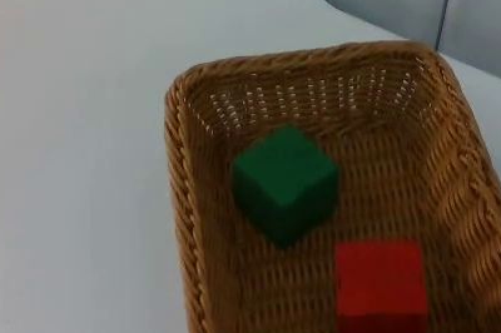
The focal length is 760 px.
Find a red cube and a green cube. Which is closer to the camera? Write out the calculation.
Red cube: at (382, 301), depth: about 41.7 cm
Green cube: at (284, 177), depth: about 46.7 cm
Compare the depths: 41.7 < 46.7
Closer to the camera: red cube
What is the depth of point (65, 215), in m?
0.52
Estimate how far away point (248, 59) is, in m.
0.52
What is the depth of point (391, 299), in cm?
41.7
